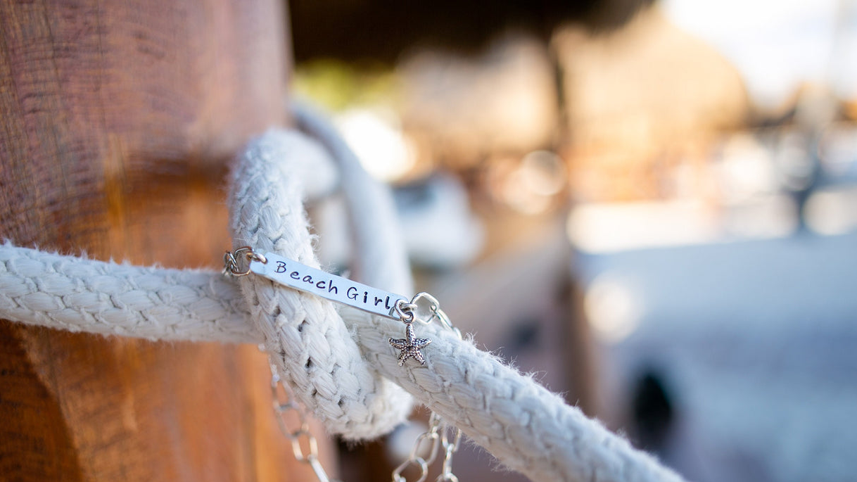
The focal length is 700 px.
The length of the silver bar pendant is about 4 cm.
